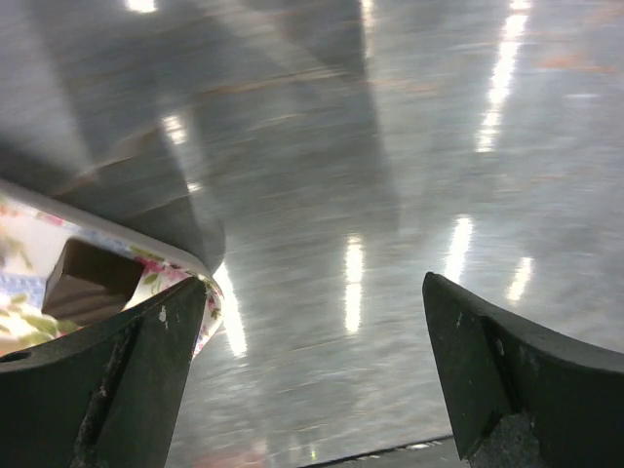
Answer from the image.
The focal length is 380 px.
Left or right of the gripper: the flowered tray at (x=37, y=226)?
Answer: left
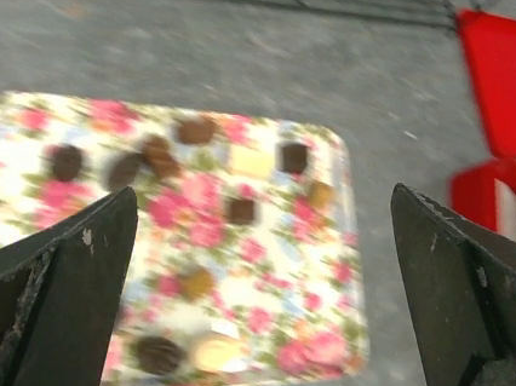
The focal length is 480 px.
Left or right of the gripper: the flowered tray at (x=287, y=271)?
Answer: right
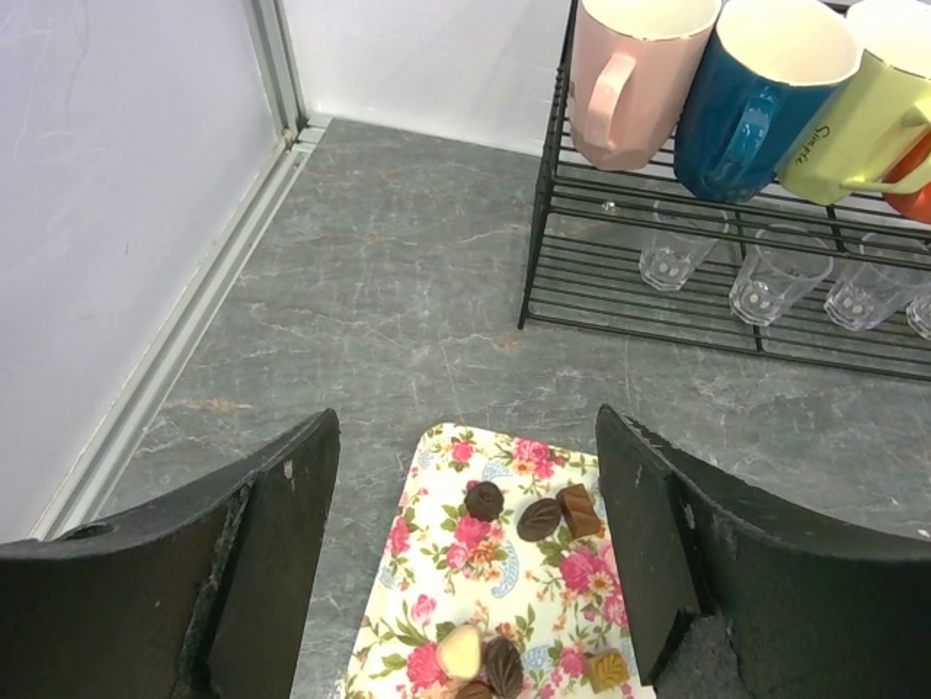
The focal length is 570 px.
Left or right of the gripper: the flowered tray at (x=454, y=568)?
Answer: left
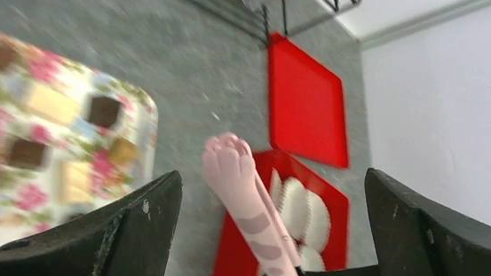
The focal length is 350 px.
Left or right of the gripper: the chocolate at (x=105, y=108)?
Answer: left
